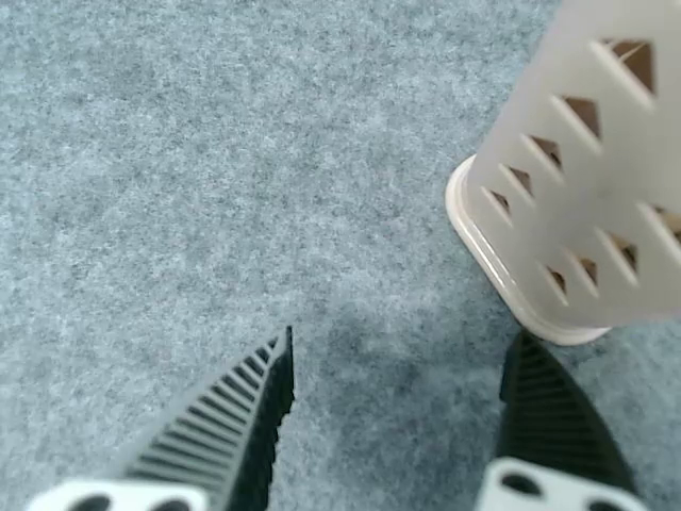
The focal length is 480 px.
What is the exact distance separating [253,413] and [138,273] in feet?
0.244

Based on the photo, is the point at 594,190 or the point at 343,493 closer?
the point at 594,190

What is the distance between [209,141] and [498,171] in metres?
0.090

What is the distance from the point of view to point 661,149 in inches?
2.84

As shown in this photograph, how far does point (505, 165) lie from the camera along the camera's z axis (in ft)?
0.366

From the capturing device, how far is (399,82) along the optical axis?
15.8 cm

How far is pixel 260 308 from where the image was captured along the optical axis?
14.2 cm

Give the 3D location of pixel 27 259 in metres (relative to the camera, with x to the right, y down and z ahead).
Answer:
(-0.095, 0.000, 0.146)

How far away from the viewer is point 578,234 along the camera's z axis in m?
0.100

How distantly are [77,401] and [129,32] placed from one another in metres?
0.119

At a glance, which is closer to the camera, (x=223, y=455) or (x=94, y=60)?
(x=223, y=455)

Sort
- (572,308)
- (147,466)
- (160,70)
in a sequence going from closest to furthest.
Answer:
(147,466), (572,308), (160,70)

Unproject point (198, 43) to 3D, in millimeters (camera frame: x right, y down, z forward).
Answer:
(-47, -72, 161)

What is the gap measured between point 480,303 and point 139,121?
12.1cm

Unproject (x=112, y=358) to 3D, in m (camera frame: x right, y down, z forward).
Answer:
(-0.066, 0.029, 0.139)

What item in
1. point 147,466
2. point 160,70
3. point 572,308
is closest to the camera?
point 147,466

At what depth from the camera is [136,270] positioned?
14.5 centimetres

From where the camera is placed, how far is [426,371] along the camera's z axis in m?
0.139

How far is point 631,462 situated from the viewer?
0.438ft

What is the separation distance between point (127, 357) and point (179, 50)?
0.100 m

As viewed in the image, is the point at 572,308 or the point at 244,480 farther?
the point at 572,308

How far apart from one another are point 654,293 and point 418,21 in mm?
118

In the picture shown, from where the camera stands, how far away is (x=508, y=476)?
7.1 centimetres
